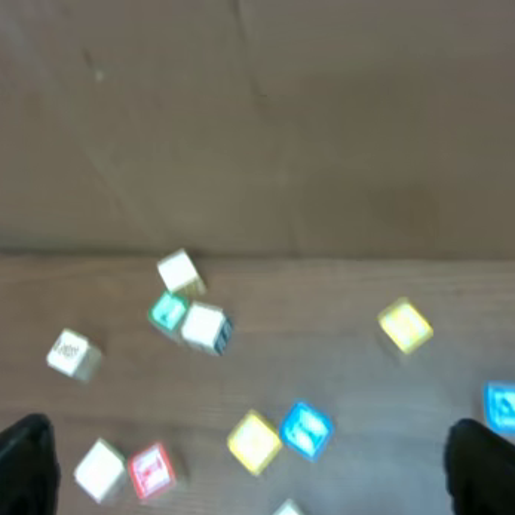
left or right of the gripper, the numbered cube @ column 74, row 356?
Left
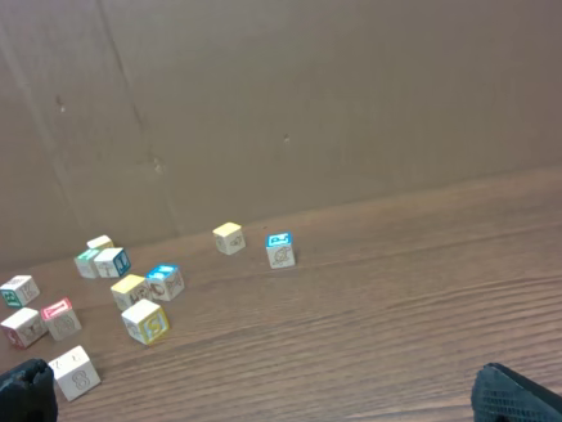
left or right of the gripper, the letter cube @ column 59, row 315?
Left
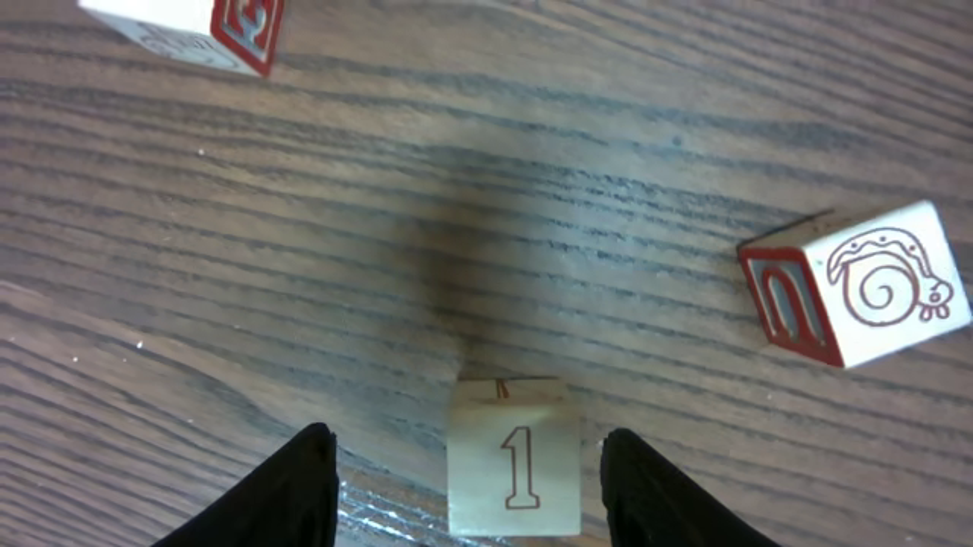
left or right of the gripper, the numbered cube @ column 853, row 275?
Right
